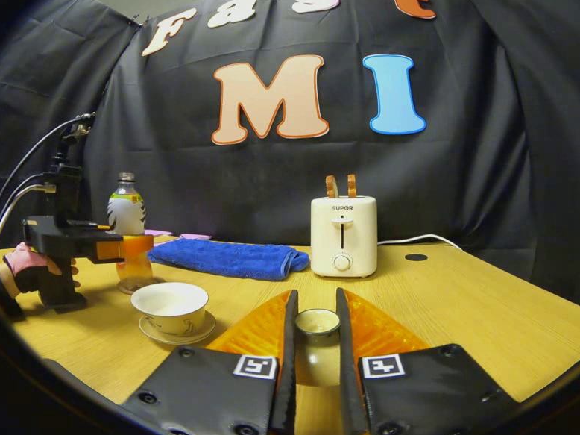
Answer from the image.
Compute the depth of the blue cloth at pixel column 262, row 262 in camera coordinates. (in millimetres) 465 millimetres
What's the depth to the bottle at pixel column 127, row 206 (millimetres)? 285 millimetres
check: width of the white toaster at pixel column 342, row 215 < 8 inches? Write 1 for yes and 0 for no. 1
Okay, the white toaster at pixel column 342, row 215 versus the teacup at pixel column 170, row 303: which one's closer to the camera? the teacup
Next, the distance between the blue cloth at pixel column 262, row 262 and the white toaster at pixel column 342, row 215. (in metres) 0.204 metres
